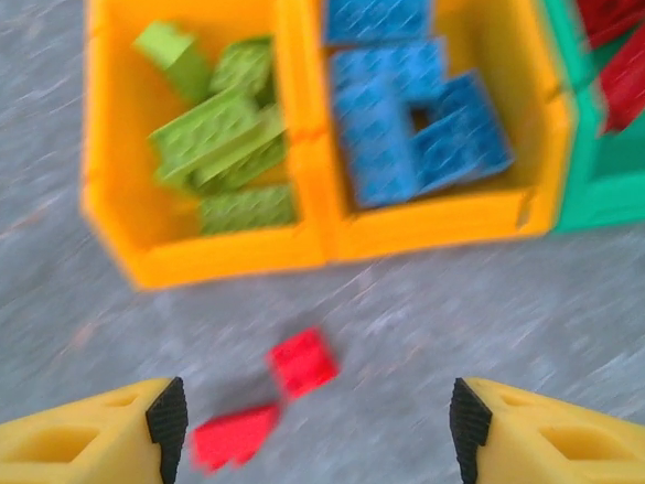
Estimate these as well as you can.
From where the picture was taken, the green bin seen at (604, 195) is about 220 mm away.
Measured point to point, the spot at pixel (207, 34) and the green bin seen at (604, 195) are 259 mm apart.
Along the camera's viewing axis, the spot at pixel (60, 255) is 307 mm out.
